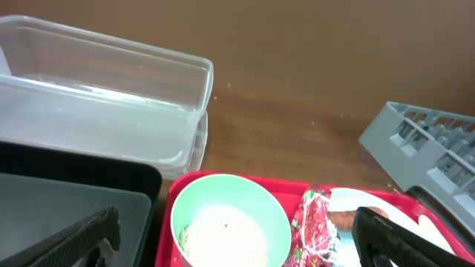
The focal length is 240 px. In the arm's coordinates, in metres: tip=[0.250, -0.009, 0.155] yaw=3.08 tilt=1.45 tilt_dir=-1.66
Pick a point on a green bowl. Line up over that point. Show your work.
Green bowl: pixel (226, 190)
Going straight down, the gripper lands: below the picture
Gap right in the picture ≈ 0.020 m
Gap up in the picture ≈ 0.141 m
Picture right, in the arm's axes = (cos(yaw), sin(yaw)) = (cos(3.08), sin(3.08)) = (-0.998, 0.062)
Picture up, in the arm's axes = (-sin(yaw), cos(yaw)) = (-0.062, -0.998)
Move = gap right * picture right + gap up * picture up = 0.020 * (-0.998, 0.062) + 0.141 * (-0.062, -0.998) = (-0.029, -0.139) m
New position = tip + move = (0.250, -0.009) + (-0.029, -0.139) = (0.221, -0.148) m
Distance to move = sqrt((-0.029)^2 + (-0.139)^2) = 0.142 m
Lined up already (within 0.02 m)? 0.142 >= 0.02, so no
